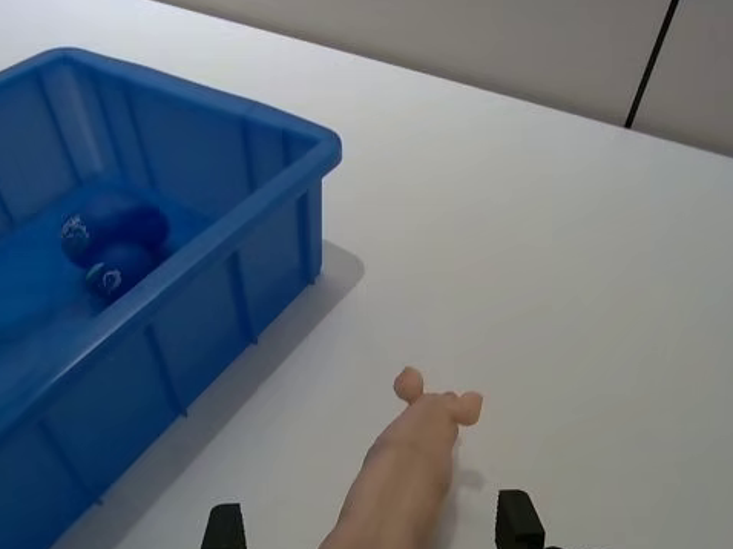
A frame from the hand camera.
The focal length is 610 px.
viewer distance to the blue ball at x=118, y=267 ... 27.0 centimetres
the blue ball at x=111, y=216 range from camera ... 26.7 centimetres
